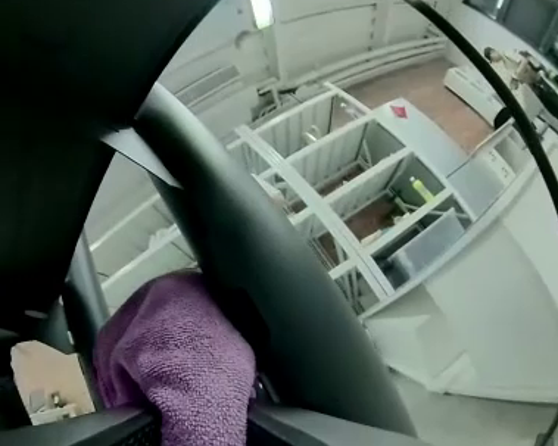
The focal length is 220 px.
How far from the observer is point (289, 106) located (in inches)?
110.51

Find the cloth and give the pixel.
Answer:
(181,424)

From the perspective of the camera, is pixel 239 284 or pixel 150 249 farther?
pixel 150 249

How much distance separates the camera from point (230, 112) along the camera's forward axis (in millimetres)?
2463

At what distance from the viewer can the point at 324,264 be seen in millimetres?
1993

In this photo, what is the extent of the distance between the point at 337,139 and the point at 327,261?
101.1cm

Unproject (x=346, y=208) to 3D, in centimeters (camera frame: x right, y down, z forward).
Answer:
(57.7, -13.4, 201.9)

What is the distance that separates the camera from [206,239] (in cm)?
9.9

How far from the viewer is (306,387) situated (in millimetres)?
69

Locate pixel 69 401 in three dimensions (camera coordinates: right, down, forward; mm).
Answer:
(-2411, 2060, 1284)

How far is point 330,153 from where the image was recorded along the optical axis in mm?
2070

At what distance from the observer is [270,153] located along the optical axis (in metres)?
1.790

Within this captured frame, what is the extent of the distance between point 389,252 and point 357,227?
2.184ft

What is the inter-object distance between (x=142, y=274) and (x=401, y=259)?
1959 millimetres

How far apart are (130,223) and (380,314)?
193.0cm

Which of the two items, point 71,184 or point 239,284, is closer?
point 239,284

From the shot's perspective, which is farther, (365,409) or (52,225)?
(52,225)

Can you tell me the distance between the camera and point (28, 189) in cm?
9.3
